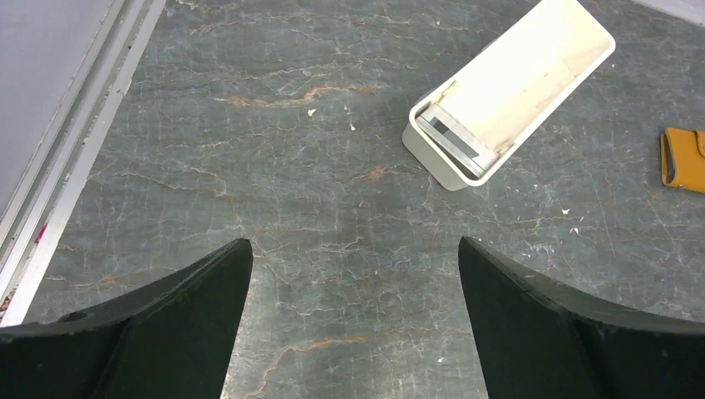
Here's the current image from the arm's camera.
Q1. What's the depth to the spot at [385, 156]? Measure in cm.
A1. Approx. 39.3 cm.

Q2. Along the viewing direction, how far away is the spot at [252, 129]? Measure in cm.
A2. Approx. 37.3 cm.

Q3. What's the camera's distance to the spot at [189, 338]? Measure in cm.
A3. Approx. 9.3 cm.

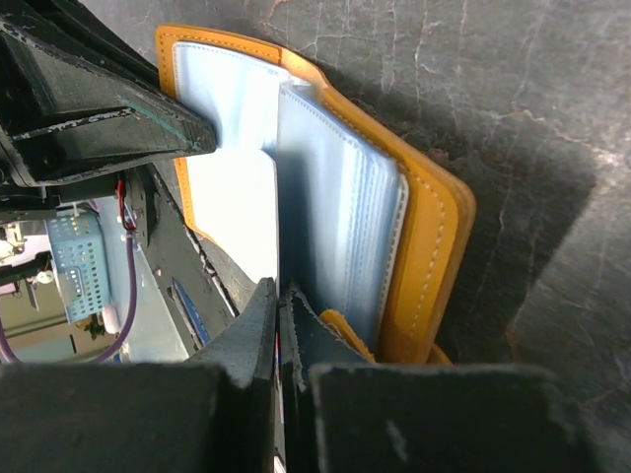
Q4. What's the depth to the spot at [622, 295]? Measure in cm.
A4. Approx. 7.6 cm.

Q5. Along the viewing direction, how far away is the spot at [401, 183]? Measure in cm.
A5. Approx. 9.1 cm.

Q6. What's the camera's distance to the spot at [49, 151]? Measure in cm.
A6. Approx. 17.7 cm.

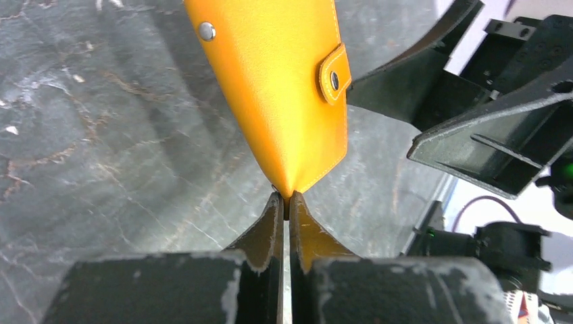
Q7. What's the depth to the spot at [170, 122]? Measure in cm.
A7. Approx. 15.6 cm.

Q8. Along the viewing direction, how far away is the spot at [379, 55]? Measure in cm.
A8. Approx. 35.2 cm.

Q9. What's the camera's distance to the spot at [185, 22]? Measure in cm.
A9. Approx. 16.2 cm.

